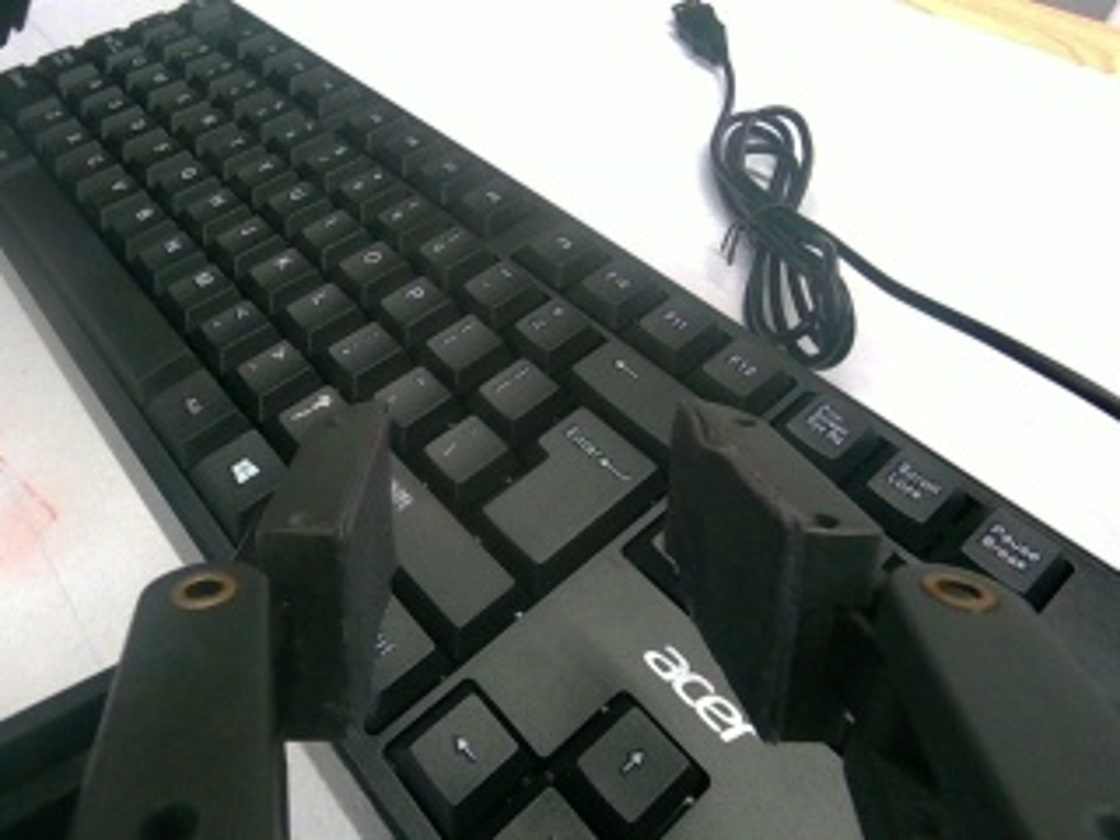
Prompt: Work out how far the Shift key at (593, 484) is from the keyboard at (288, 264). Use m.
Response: About 0.100 metres.

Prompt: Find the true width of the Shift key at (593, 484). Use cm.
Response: About 1.9 centimetres.

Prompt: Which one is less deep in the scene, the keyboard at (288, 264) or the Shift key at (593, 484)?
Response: The Shift key.

